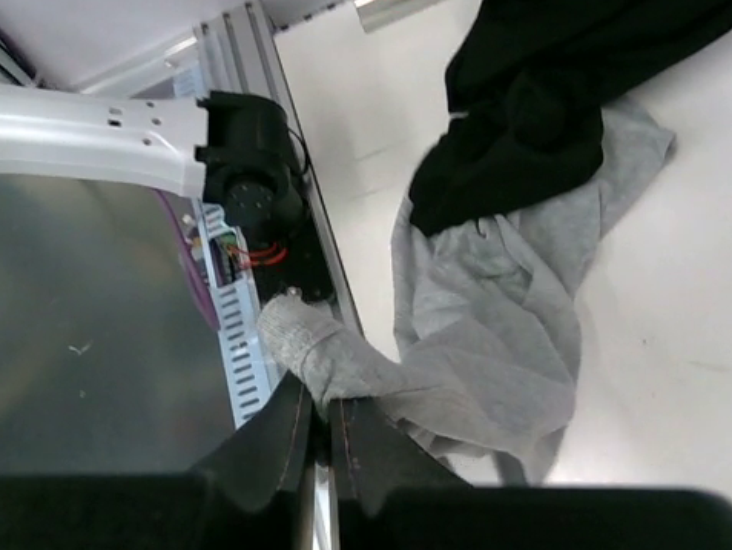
sensor-to-spot at pixel <281, 417> distance: 10.2 cm
camera depth of the spot at pixel <439, 72>: 60.8 cm
the spot at pixel <155, 46> distance from lens: 72.7 cm
dist the spot at pixel <709, 338> to the spot at pixel <46, 430>: 57.9 cm
camera range to the spot at pixel <540, 114>: 46.4 cm
the spot at pixel <46, 430> distance from viewpoint: 55.3 cm
the spot at pixel <649, 34> camera distance: 47.4 cm
dist the spot at pixel <281, 417> to the spot at pixel <155, 46>: 73.6 cm
